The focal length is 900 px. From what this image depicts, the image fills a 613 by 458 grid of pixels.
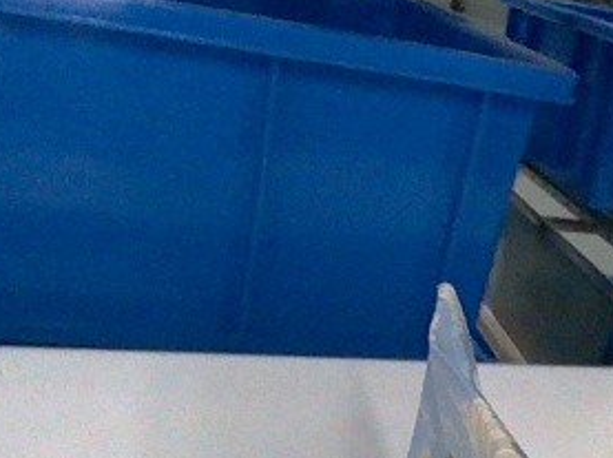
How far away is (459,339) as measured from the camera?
13.9 cm

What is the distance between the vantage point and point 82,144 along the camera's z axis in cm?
41.4

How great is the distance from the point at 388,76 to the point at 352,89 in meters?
0.017

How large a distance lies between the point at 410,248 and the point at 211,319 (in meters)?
0.106

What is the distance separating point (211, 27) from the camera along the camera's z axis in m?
0.395

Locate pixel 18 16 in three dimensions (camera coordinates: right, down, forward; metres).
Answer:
(-0.114, -0.084, 0.391)

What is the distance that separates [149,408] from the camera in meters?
0.351

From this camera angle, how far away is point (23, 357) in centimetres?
36.4

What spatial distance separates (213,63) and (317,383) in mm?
146

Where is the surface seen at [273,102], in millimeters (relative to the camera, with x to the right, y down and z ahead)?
(-14, -55, 414)

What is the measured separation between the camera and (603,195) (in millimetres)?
853

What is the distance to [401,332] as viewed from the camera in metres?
0.472

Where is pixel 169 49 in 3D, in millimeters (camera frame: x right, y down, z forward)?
(-57, -75, 401)

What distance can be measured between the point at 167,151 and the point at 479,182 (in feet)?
0.491

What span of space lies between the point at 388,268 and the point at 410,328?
39mm

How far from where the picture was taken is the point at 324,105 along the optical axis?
418 millimetres

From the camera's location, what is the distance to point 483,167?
1.446ft
